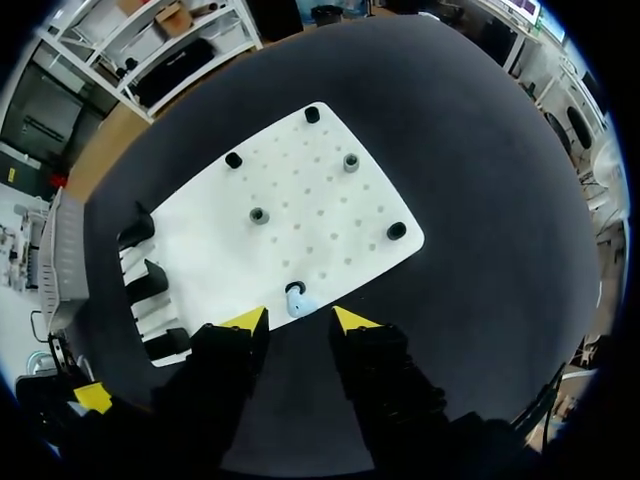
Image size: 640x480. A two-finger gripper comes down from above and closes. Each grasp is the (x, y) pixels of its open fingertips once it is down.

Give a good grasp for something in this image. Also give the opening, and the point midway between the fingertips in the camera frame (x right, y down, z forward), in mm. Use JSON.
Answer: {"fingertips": [[281, 327], [333, 278]], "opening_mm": 50, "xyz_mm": [0, 48, 138]}

